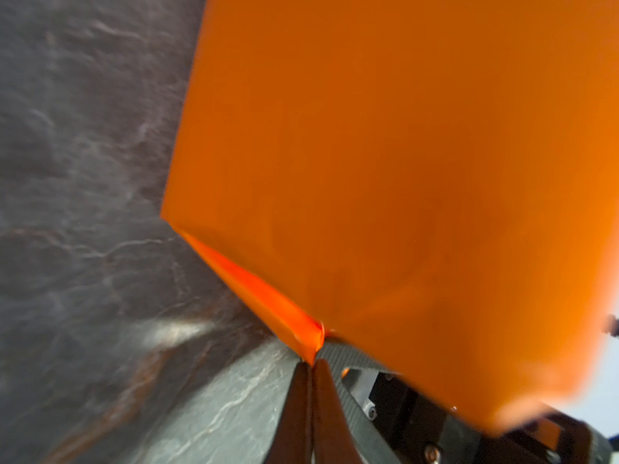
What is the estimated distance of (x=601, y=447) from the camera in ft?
0.315

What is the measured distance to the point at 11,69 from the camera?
0.153 ft

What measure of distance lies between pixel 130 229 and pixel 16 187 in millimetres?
21

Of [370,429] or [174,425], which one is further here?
[370,429]

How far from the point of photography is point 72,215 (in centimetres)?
5.7

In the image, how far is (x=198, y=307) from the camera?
3.25 inches

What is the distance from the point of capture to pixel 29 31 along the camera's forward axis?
47 mm

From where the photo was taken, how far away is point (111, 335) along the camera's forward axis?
6.7 cm

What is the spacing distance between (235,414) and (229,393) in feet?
0.035

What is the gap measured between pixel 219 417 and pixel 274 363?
0.087 feet

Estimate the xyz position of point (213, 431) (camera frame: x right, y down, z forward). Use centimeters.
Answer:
(-3.5, 6.8, 9.6)

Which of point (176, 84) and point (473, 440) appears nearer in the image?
point (176, 84)

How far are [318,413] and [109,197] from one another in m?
0.072

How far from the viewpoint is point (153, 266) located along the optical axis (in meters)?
0.071

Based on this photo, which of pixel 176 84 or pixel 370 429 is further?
pixel 370 429

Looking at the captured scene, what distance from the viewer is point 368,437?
4.18 inches

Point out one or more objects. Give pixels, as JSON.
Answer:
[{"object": "paper", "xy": [412, 161]}]

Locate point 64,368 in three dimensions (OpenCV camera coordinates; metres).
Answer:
(-0.057, 0.030, 0.061)
